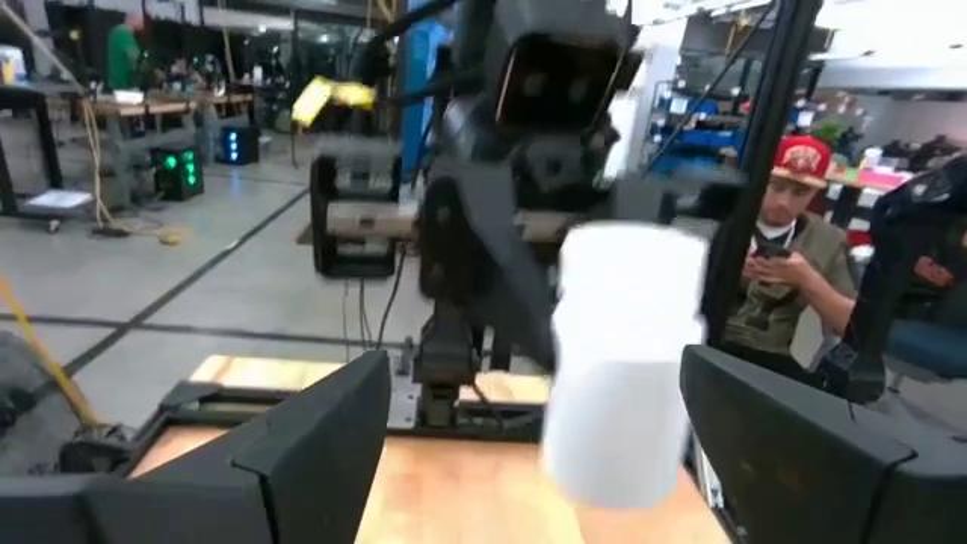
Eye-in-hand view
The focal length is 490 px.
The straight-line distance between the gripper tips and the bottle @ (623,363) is 2.5 cm.
